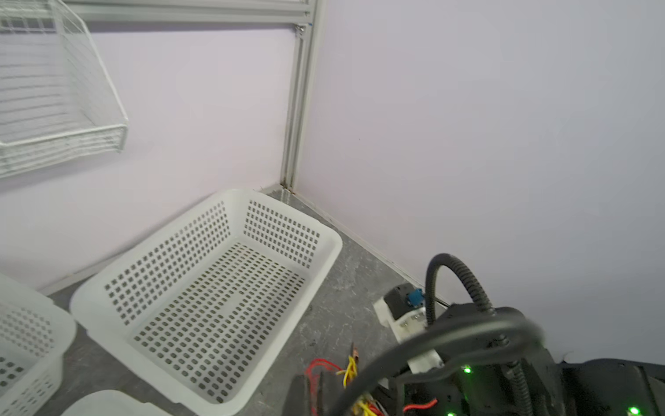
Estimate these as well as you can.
Who's closer to the camera, point 99,150 or point 138,300?
Answer: Point 99,150
Need depth of point 190,33 from the camera.
Answer: 48.6 centimetres
Estimate depth: point 196,30.
Answer: 49.2 centimetres
How far is point 386,227 to point 99,150?
Answer: 57.5 centimetres
depth from camera for point 386,227
Answer: 72.6 centimetres
